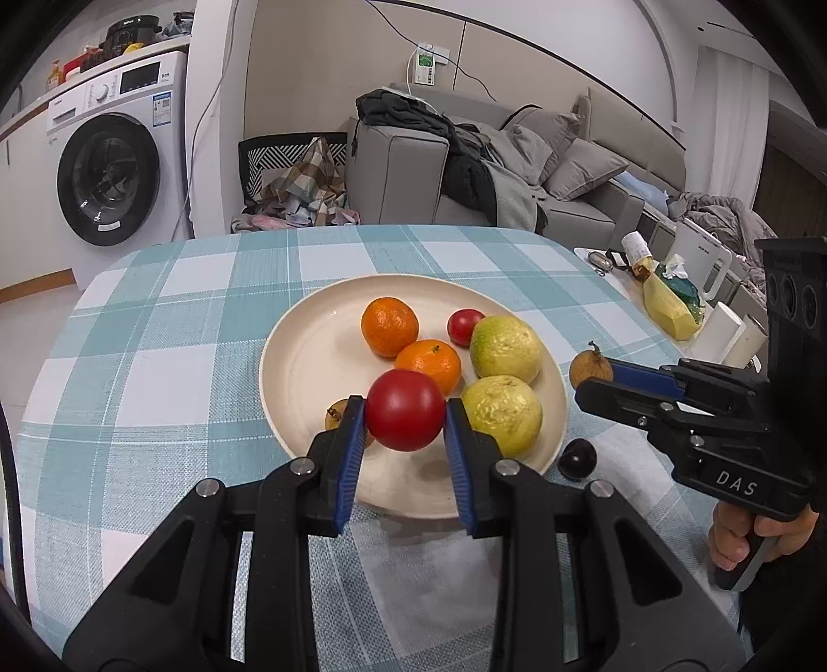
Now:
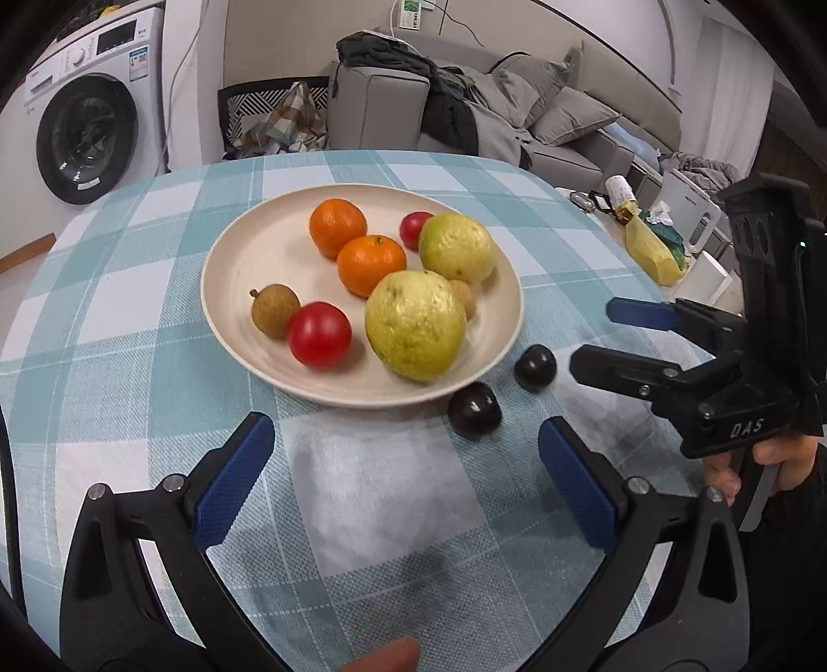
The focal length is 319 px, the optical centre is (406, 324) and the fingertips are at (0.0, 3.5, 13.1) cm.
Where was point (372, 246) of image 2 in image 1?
[431, 355]
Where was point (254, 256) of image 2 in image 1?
[306, 351]
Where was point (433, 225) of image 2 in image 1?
[486, 330]
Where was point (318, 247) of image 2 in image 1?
[371, 346]
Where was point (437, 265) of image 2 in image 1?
[491, 371]
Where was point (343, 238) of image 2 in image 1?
[399, 341]
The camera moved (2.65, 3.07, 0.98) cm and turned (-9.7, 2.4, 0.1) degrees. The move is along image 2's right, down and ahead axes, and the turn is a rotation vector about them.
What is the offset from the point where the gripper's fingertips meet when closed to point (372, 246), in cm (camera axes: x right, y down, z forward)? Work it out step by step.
Same point in image 1: (431, 355)
Lens distortion: small
With the camera's turn undone = (431, 355) rotated by (9.7, -2.4, -0.1) degrees = (418, 301)
Parallax in y = 301 - 246 = 55 px
Pixels from centre = 301 - 324 = -23 px
Depth = (focal length * move down - pixels from centre * move ahead) / parallax = (319 * 3.07 - (-23) * 0.98) / 55 = (979.33 - (-22.54)) / 55 = 1001.87 / 55 = 18.2 cm
Right of the camera = (x - centre x) * depth / focal length = (372 - 406) * 18.2 / 319 = -1.9 cm
Down from the camera = (y - centre y) * depth / focal length = (246 - 324) * 18.2 / 319 = -4.5 cm
From the fingertips = (right, down, depth) - fingertips = (-1.9, -4.5, 18.2) - (0.0, 3.5, 13.1) = (-1.9, -8.0, 5.1) cm
If I closed now, would that point be between the fingertips? no
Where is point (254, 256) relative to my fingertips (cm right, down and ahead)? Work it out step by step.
Same point in image 1: (306, 351)
Lens distortion: too large to triangulate
Depth by eye: about 19.4 cm
Right of the camera: about -10.2 cm
Down from the camera: about -4.6 cm
From the fingertips = (right, down, depth) - fingertips = (-10.2, -4.6, 19.4) - (0.0, 3.5, 13.1) = (-10.2, -8.1, 6.3) cm
If I closed now, would that point be between the fingertips? no
